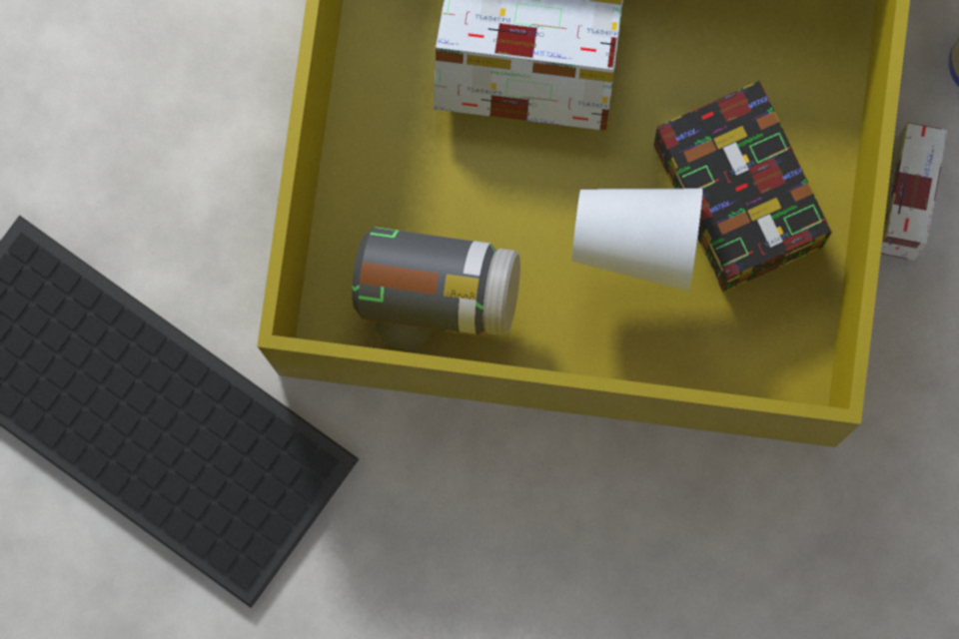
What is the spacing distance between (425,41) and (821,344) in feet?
1.18

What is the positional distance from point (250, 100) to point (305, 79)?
0.18 meters

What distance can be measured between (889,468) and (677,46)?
1.115ft

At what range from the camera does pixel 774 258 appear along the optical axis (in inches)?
82.66

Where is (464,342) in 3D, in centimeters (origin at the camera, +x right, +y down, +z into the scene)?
(-1.1, 1.7, 216.4)

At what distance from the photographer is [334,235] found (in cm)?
217.6

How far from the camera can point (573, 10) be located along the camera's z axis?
83.42 inches

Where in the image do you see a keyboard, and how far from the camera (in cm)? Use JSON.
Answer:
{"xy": [155, 419], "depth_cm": 214.7}

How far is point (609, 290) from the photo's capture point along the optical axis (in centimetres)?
216.7

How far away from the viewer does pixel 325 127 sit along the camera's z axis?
2.19 m

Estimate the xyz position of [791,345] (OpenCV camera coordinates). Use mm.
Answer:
(222, 19, 2160)

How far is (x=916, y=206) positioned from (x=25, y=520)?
2.187 ft

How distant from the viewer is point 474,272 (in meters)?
2.07

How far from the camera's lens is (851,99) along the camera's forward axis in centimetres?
218.2

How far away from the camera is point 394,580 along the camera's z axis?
2.15 metres
